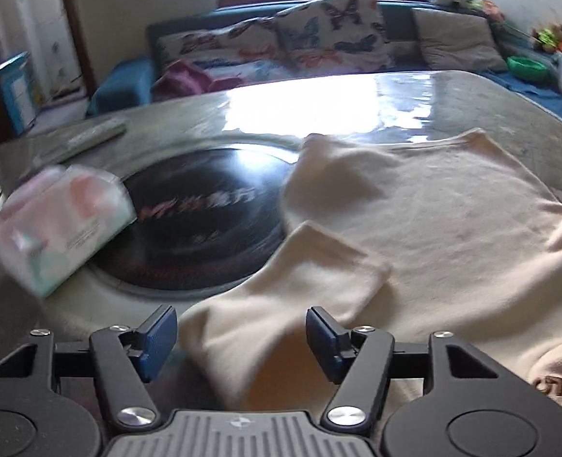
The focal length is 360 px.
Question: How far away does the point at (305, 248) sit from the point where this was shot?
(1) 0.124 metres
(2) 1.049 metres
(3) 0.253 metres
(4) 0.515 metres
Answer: 3

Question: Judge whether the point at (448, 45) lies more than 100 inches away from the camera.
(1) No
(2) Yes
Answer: 1

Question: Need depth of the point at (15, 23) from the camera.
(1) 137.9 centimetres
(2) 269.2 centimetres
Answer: 2

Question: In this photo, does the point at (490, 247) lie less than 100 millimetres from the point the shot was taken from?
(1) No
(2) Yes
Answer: 1

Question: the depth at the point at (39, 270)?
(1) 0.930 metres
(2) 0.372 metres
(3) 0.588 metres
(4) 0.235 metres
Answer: 4

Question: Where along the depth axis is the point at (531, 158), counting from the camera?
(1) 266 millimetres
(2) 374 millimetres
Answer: 2

